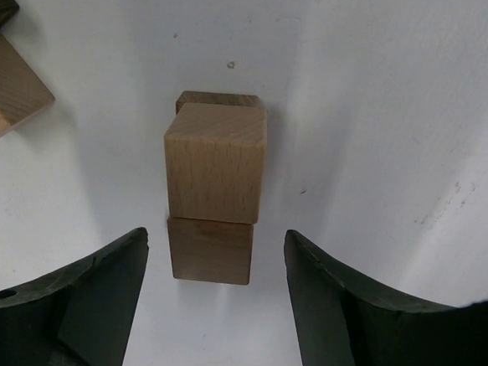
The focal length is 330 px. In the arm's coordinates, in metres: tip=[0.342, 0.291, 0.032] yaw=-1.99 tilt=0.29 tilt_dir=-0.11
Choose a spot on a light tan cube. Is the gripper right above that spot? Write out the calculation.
Light tan cube: at (216, 167)
Going straight down, the gripper lands at: (214, 235)
Error right in the image ≈ 0.005 m
Error up in the image ≈ 0.050 m
Image right, in the arm's axes = (cos(yaw), sin(yaw)) = (cos(-1.99), sin(-1.99)) = (-0.407, -0.913)
Image up, in the arm's axes = (-sin(yaw), cos(yaw)) = (0.913, -0.407)
Move = error right · image right + error up · image up = 0.005 · (-0.407, -0.913) + 0.050 · (0.913, -0.407) = (0.044, -0.025) m
New position = tip + move = (0.342, 0.291) + (0.044, -0.025) = (0.386, 0.266) m
Distance to move = √(0.044² + (-0.025)²) = 0.051 m
Lined up (within 0.02 m)? 0.051 ≥ 0.02, so no
